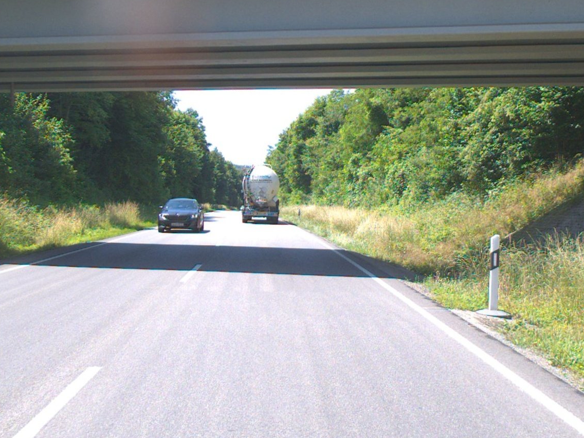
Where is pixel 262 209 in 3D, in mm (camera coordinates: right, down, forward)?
(-1937, -595, 55110)

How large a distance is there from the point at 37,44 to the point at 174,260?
19.5 ft

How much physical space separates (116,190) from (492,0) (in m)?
52.9

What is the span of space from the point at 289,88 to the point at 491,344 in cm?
1776

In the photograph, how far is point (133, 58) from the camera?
21.7 meters

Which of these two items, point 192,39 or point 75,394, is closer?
point 75,394

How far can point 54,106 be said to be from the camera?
5675 cm

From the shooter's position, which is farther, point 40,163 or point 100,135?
point 100,135

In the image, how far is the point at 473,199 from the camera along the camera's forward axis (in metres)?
33.3

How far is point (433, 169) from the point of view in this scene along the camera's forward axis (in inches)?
1580

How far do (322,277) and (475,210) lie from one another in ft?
39.8

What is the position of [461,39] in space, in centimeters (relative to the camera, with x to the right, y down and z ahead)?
(377, -379, 1832)

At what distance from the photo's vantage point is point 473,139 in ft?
109

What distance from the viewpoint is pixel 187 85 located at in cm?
2614

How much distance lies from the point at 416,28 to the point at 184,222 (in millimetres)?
22809

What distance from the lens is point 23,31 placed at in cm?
2021

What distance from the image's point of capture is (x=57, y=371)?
291 inches

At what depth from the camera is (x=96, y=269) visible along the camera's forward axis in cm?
1784

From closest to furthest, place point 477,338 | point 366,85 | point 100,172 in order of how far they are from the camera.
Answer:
point 477,338, point 366,85, point 100,172

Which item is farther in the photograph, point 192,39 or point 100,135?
point 100,135

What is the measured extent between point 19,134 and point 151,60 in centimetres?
1936

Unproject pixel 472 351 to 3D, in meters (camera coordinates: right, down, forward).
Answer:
(1.86, 1.30, 8.55)

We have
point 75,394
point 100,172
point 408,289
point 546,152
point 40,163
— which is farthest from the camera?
point 100,172
